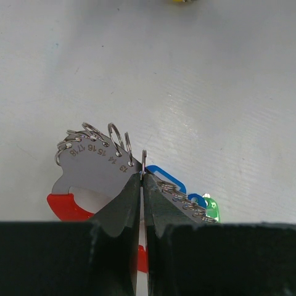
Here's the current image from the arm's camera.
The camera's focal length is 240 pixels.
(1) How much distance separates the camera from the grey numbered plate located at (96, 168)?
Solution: 16.5cm.
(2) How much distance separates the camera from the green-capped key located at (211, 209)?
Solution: 21.7cm.
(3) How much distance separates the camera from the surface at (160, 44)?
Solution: 25.6cm.
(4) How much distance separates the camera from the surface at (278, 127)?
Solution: 24.3cm.
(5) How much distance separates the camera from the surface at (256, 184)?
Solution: 22.8cm.
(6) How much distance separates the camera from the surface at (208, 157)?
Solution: 23.1cm.
